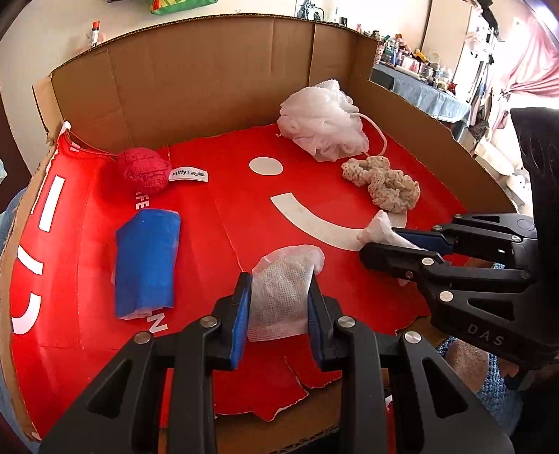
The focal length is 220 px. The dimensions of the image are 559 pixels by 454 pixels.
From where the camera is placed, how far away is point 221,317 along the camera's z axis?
8.1 cm

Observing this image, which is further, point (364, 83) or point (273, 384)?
point (364, 83)

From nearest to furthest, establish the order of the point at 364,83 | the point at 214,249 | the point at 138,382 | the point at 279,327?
the point at 138,382 → the point at 279,327 → the point at 214,249 → the point at 364,83

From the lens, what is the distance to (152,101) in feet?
0.535

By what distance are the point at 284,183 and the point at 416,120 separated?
0.158 metres

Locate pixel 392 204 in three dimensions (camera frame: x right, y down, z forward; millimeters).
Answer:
(95, -18, 168)

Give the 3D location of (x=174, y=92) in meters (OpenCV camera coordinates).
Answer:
(-0.101, -0.130, 0.168)

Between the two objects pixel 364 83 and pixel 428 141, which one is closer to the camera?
pixel 428 141

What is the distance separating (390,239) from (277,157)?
0.134 metres

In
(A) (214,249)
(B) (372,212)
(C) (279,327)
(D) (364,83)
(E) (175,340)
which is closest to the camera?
(E) (175,340)

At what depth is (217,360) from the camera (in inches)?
2.49

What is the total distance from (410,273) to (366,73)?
0.798ft

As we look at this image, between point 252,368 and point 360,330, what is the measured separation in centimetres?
6.0

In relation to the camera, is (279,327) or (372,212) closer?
(279,327)

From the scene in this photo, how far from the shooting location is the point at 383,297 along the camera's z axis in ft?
0.413

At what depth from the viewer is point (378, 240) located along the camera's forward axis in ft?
0.417

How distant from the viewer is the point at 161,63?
0.456 ft

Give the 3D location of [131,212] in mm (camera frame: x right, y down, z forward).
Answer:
(-120, -11, 151)

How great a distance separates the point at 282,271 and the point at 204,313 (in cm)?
5.1

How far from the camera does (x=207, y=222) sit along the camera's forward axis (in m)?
0.151

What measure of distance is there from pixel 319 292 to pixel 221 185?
12.0cm

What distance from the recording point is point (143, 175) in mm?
147

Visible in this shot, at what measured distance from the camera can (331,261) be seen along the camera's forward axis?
0.142m
